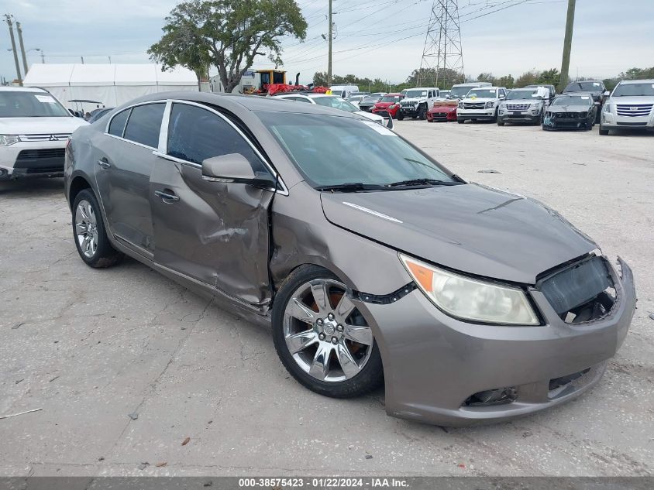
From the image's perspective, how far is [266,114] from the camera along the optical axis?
145 inches

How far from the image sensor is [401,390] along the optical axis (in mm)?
2547

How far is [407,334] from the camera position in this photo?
8.11 ft

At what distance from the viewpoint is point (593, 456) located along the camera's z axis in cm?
251

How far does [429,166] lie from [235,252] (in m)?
1.62

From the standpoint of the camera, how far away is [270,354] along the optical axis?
138 inches

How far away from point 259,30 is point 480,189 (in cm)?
4624

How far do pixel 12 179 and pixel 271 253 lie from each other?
733cm

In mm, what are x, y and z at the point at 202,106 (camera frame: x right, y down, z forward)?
(-878, -979, 3909)

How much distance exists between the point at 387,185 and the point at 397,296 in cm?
109

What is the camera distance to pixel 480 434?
2685 millimetres

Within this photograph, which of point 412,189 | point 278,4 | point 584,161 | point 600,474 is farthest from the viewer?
point 278,4

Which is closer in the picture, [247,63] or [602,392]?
[602,392]

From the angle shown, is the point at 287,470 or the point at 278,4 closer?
the point at 287,470

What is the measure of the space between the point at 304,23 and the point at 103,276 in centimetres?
4678

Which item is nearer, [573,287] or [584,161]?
[573,287]

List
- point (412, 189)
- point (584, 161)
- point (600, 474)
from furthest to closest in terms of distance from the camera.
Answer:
point (584, 161) > point (412, 189) > point (600, 474)

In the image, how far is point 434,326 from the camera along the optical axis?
242 centimetres

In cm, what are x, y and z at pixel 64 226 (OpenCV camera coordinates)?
(-327, -23, 692)

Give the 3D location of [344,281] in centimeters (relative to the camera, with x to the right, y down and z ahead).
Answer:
(9, 18, 270)

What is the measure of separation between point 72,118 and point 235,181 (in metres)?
8.10

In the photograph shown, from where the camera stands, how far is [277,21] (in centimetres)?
4638

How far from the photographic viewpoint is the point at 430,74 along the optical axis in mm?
63399
